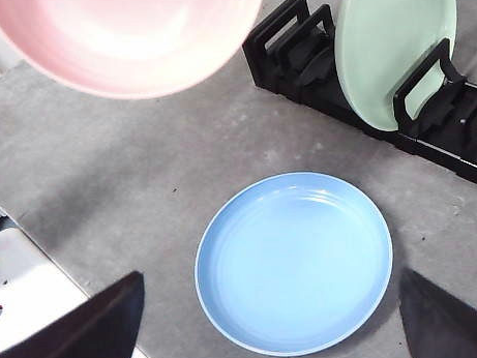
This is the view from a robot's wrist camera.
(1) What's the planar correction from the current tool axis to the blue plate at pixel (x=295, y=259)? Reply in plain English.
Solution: You'd move 2.5 centimeters to the right and 18.2 centimeters down.
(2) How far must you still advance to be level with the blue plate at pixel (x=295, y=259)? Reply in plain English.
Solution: About 30.9 centimeters along the axis.
